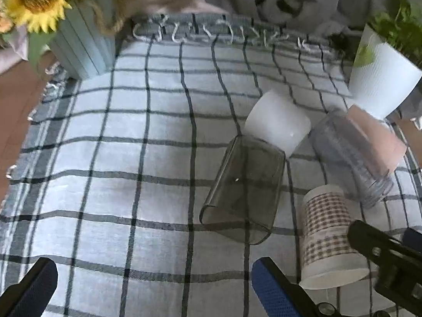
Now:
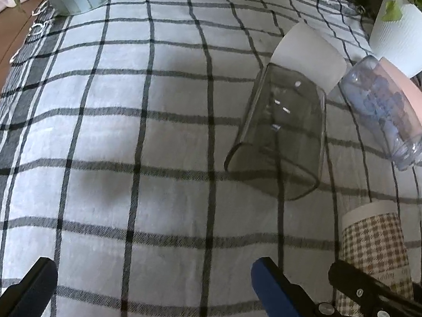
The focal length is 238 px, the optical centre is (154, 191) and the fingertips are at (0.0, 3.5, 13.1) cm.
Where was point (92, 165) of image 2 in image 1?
[99, 217]
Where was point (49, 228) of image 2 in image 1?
[64, 264]
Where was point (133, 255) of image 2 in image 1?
[129, 287]
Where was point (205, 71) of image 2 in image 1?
[190, 139]
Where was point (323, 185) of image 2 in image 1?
[285, 230]
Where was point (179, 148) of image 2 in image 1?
[166, 205]
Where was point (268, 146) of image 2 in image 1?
[237, 202]
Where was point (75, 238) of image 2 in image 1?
[84, 273]
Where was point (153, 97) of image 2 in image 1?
[147, 164]
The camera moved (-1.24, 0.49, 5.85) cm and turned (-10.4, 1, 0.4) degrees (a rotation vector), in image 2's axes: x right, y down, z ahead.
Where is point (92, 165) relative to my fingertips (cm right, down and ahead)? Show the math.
In image 1: (99, 217)
Lens distortion: small
Corrected for the turn = (99, 217) rotated by (10.4, -1, -0.4) degrees = (95, 174)
Disparity in y = 174 − 165 = 9 px, too small to triangulate
Depth by eye ≈ 19.3 cm
Right of the camera ≈ -5.2 cm
Down from the camera ≈ -2.2 cm
From the fingertips = (right, down, depth) − fingertips = (-5.2, -2.2, 19.3) − (0.0, 3.5, 13.1) = (-5.2, -5.7, 6.2) cm
Between the fingers? no
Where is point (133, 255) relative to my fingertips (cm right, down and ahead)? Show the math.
In image 1: (129, 287)
Lens distortion: too large to triangulate
Depth by eye ≈ 17.1 cm
Right of the camera = (x − centre x) × depth ÷ focal length = (133 − 154) × 17.1 ÷ 238 = -1.5 cm
Down from the camera = (y − centre y) × depth ÷ focal length = (255 − 191) × 17.1 ÷ 238 = 4.6 cm
From the fingertips = (right, down, depth) − fingertips = (-1.5, 4.6, 17.1) − (0.0, 3.5, 13.1) = (-1.5, 1.1, 4.0) cm
Between the fingers? no
